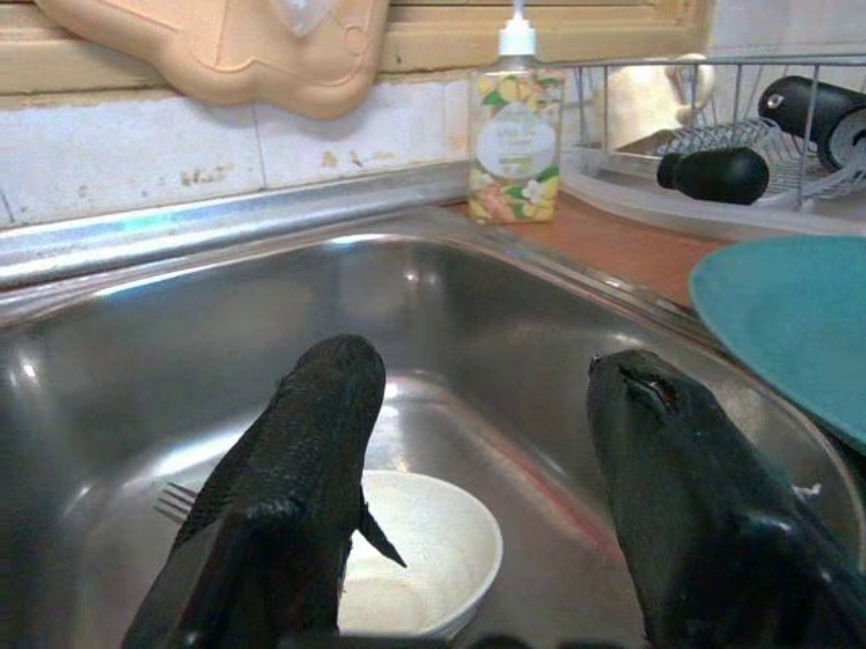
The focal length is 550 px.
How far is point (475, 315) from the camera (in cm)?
41.5
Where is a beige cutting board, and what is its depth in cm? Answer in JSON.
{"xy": [226, 50], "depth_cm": 40.1}
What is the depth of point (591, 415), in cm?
10.1
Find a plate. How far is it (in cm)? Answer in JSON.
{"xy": [782, 300], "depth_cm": 26.4}
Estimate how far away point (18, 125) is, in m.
0.371
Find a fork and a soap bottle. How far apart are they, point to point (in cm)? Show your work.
Fork: pixel (176, 499), depth ≈ 36.6 cm
Soap bottle: pixel (516, 108), depth ≈ 42.1 cm
Gap across the image ≈ 37.0 cm
Depth gap = 42.1 − 36.6 = 5.5 cm
Straight-line distance = √(gap across the image² + depth gap²) = √(37.0² + 5.5²) = 37.4 cm
